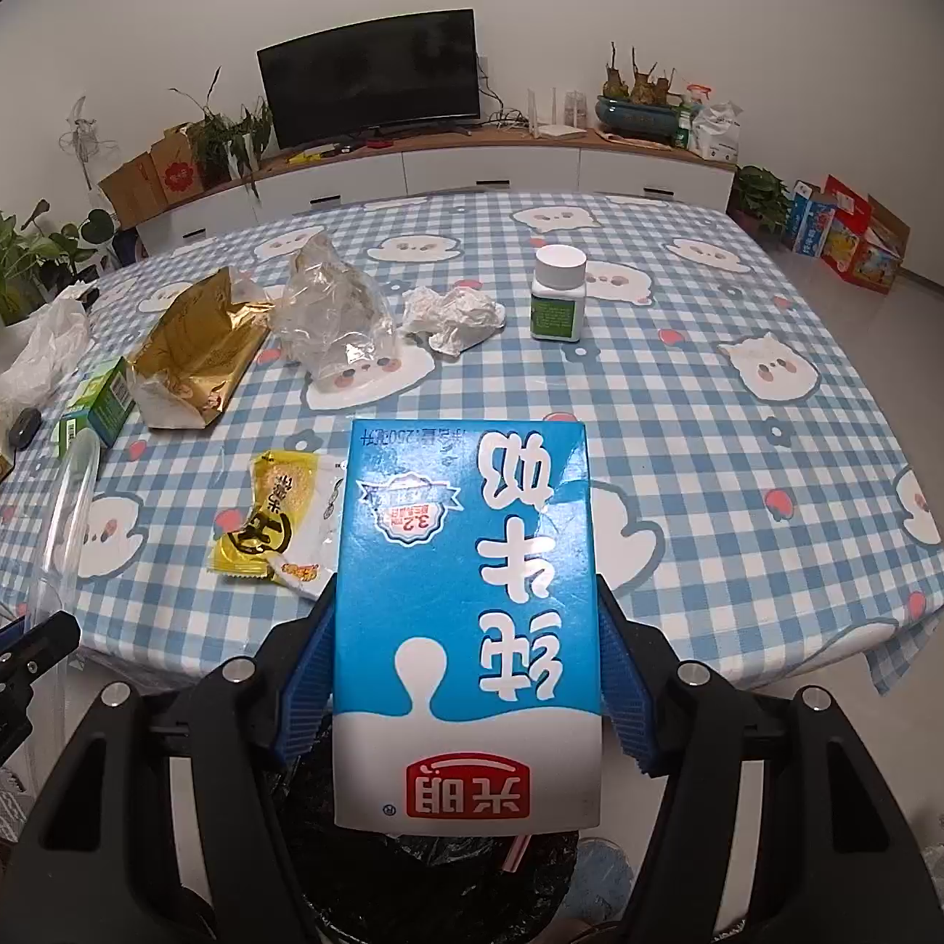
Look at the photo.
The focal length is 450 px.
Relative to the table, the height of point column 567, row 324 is 20 mm.
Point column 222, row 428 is 0 mm above the table.
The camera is 222 mm above the table.
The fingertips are 95 mm off the table.
